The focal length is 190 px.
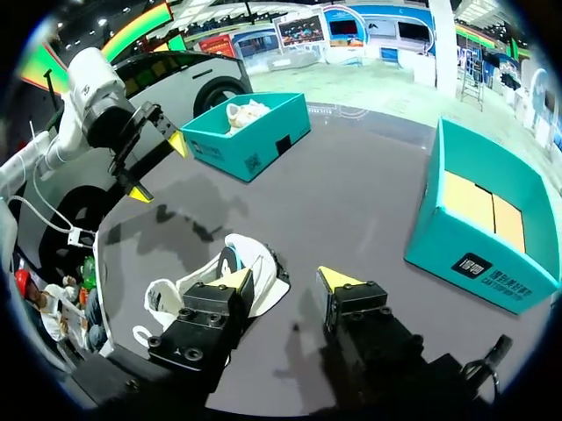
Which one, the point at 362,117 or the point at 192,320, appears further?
the point at 362,117

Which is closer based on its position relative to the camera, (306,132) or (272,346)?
(272,346)

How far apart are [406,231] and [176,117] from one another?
269.5cm

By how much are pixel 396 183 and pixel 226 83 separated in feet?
9.460

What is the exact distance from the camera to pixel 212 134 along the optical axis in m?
0.426

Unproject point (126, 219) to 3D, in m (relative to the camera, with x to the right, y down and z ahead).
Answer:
(-0.627, 0.070, 0.545)

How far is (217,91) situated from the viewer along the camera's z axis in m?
2.296

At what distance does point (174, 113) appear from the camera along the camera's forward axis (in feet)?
6.504

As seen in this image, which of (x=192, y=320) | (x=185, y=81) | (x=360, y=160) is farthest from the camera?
(x=185, y=81)

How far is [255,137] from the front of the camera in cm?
43.5

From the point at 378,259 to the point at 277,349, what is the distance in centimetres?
21.7

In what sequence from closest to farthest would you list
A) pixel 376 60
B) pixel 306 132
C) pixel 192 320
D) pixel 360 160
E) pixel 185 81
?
pixel 192 320 < pixel 360 160 < pixel 306 132 < pixel 185 81 < pixel 376 60

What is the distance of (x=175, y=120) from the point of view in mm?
2036

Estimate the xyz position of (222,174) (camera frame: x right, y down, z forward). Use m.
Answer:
(-0.186, -0.086, 0.547)

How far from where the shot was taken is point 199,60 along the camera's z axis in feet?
6.104

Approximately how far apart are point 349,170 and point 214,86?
2688 mm

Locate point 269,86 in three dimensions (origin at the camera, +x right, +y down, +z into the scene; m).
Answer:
(-0.356, -2.945, 4.077)

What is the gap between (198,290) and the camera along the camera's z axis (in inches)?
3.23

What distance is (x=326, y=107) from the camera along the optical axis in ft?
8.623

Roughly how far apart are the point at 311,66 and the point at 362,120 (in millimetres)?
4369

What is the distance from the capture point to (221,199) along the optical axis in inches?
18.37

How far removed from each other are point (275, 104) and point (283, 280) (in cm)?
56.1

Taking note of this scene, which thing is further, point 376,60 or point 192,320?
point 376,60
